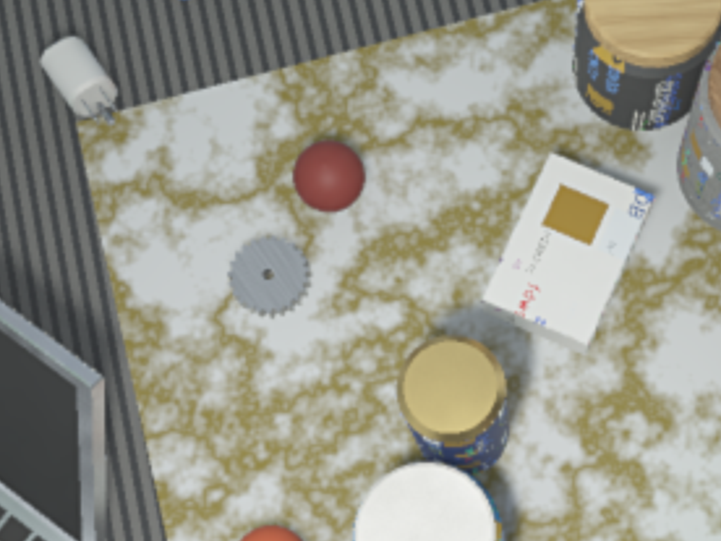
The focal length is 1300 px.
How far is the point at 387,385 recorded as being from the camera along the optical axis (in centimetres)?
76.1

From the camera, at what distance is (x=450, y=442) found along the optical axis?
0.62m

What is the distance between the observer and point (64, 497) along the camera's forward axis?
705 millimetres

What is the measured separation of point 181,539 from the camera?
750 mm

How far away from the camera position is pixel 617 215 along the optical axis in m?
0.74

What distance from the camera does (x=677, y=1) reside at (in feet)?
2.29

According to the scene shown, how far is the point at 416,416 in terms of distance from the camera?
2.026 ft
